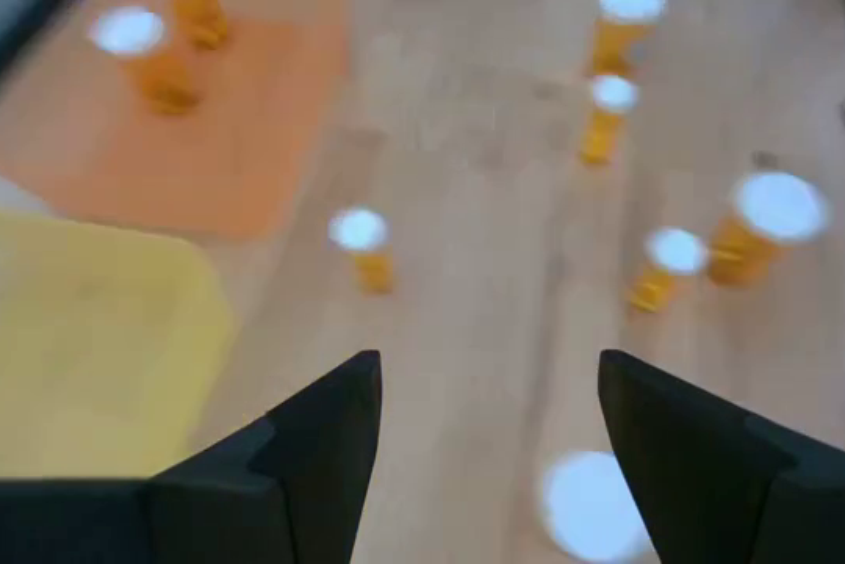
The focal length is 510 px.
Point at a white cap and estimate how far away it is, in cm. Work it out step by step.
Pixel: (781, 206)
Edges: (736, 208), (827, 208)
Apparent size = 827 - 736 = 91 px
Actual size ≈ 4.8 cm
Depth = focal length × actual size / apparent size = 510 × 4.8 / 91 = 26.9 cm
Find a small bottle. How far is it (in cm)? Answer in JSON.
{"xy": [127, 33], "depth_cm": 35.7}
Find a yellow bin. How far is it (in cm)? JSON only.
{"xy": [89, 323], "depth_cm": 33.0}
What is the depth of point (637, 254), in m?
0.34
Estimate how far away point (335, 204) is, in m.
0.37
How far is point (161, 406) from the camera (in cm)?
30.6
